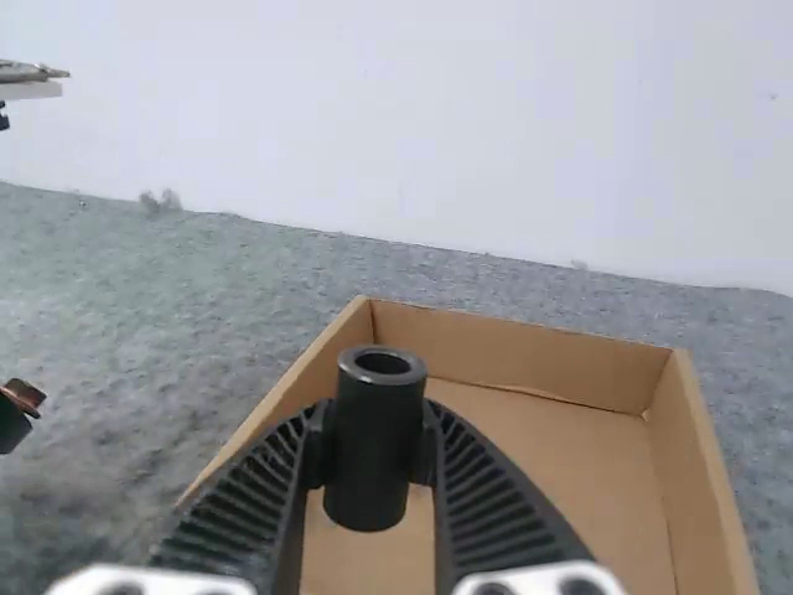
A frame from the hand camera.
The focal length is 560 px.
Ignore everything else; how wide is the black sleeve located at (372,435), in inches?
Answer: 0.7 in
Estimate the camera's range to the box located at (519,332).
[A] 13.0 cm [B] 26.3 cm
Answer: [B]
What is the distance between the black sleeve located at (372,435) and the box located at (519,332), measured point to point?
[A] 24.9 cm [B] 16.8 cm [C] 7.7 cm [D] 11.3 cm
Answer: [B]
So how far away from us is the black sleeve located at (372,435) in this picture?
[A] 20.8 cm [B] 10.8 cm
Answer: [B]
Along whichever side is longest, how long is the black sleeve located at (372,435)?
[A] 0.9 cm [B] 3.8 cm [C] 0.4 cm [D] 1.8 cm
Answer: [B]
